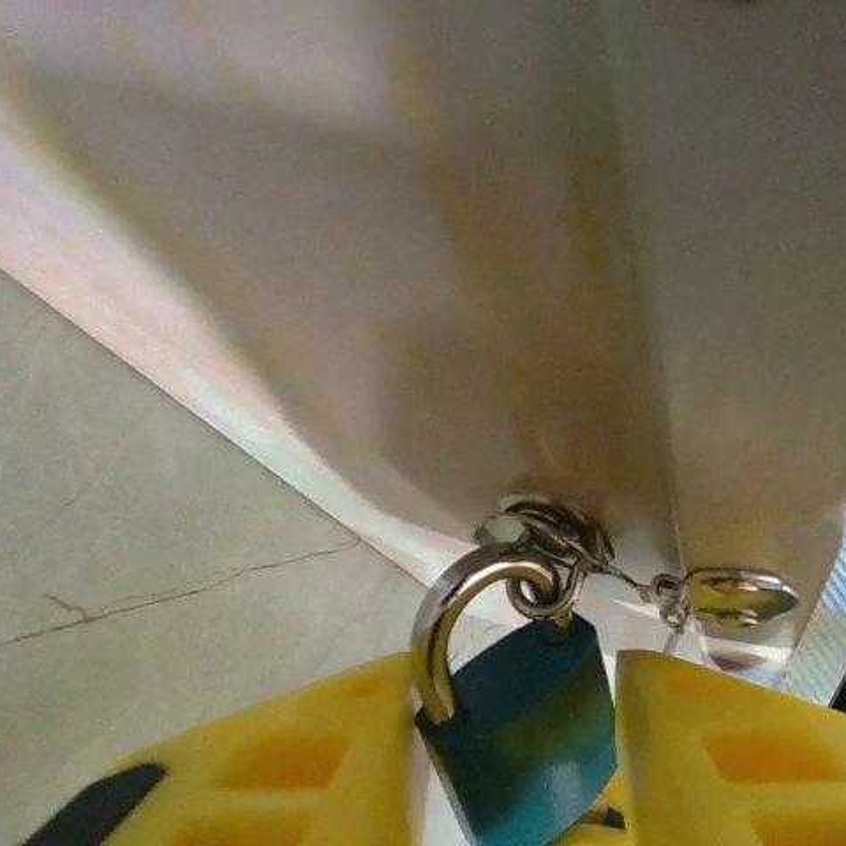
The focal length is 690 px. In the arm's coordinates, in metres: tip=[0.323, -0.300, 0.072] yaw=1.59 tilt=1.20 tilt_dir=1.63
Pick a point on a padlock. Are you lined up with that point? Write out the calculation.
Padlock: at (519, 727)
Going straight down, the gripper lands at: (521, 687)
Offset right in the picture ≈ -0.009 m
Offset up in the picture ≈ 0.003 m
Picture right, in the arm's axes = (cos(yaw), sin(yaw)) = (cos(1.59), sin(1.59)) = (-0.019, 1.000)
Picture up, in the arm's axes = (-sin(yaw), cos(yaw)) = (-1.000, -0.019)
Move = offset right × picture right + offset up × picture up = -0.009 × (-0.019, 1.000) + 0.003 × (-1.000, -0.019) = (-0.003, -0.009) m
Target = tip + move = (0.323, -0.300) + (-0.003, -0.009) = (0.320, -0.309) m
Distance to move = √((-0.003)² + (-0.009)²) = 0.009 m
Lined up (within 0.02 m)? 0.009 < 0.02, so yes
